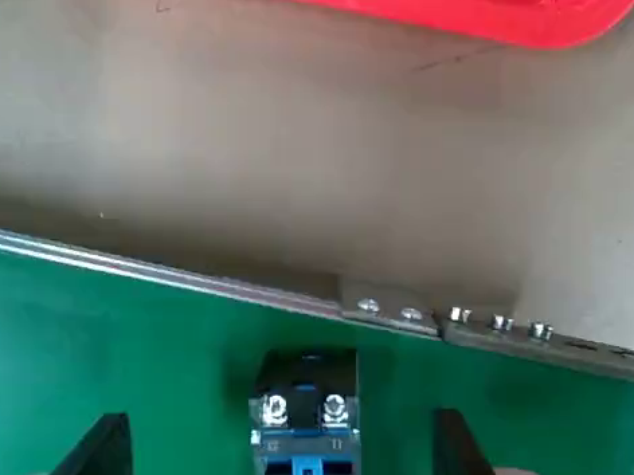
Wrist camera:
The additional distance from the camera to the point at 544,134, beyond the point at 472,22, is 3 centimetres.
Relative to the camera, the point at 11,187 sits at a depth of 24 centimetres.
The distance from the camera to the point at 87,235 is 24 centimetres.
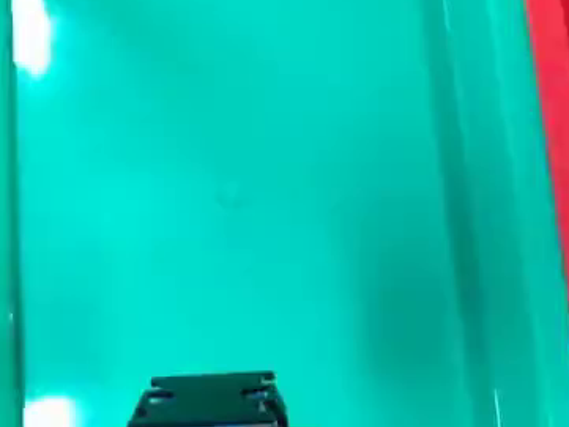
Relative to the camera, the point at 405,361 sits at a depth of 26 centimetres.
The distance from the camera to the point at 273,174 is 28 centimetres.
